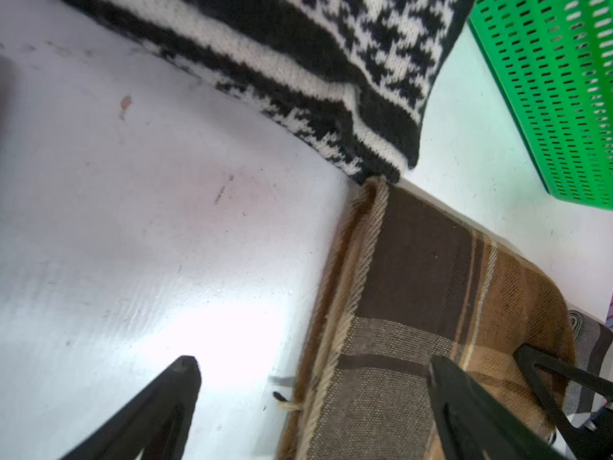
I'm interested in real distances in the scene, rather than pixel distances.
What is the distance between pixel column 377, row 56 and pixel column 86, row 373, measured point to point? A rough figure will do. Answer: 21 centimetres
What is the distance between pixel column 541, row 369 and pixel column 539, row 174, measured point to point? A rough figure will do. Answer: 21 centimetres
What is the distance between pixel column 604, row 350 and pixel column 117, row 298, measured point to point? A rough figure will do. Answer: 68 centimetres
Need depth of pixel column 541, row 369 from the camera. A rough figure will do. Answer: 25 centimetres
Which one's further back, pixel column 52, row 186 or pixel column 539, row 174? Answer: pixel column 539, row 174
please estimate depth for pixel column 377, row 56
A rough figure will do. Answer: 14 centimetres
